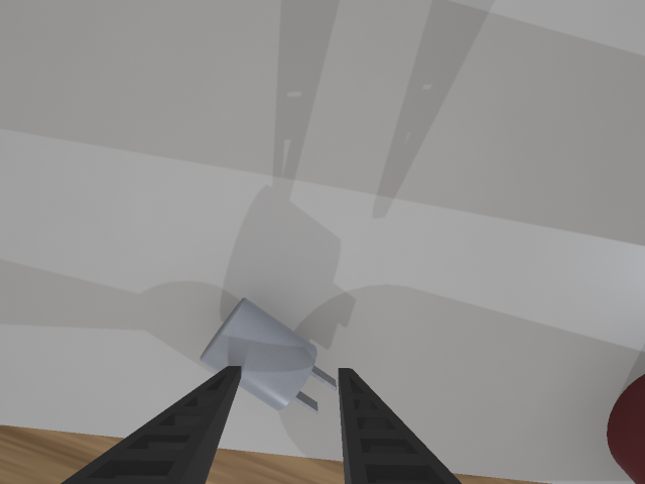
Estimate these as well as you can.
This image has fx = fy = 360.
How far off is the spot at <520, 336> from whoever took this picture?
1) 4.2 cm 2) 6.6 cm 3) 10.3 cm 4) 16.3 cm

4)

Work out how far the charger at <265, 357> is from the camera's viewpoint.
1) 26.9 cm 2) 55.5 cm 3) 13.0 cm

3)

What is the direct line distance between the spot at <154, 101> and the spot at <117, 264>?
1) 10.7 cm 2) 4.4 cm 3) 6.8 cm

3)

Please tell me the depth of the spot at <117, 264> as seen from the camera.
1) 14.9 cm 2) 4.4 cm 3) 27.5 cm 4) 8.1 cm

1)

